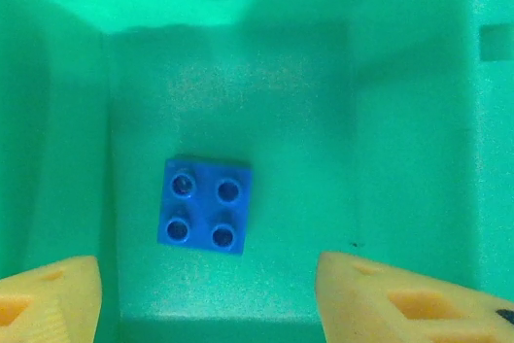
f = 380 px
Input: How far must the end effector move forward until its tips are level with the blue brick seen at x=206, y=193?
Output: ~0.043 m
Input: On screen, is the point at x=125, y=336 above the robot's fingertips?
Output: no
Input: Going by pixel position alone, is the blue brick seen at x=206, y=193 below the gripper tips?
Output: no
